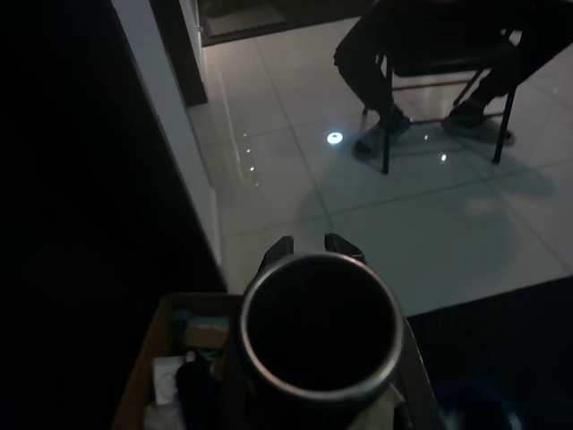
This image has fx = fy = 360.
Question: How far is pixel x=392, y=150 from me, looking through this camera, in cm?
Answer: Maybe 105.9 centimeters.

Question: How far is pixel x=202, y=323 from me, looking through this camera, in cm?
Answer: Maybe 58.9 centimeters.

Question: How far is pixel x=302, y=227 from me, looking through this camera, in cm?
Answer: Maybe 89.7 centimeters.

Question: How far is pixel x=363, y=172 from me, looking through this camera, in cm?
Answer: Maybe 100.9 centimeters.

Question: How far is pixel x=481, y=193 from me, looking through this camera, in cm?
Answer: Maybe 93.6 centimeters.

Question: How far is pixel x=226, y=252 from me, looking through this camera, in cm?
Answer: Maybe 85.8 centimeters.

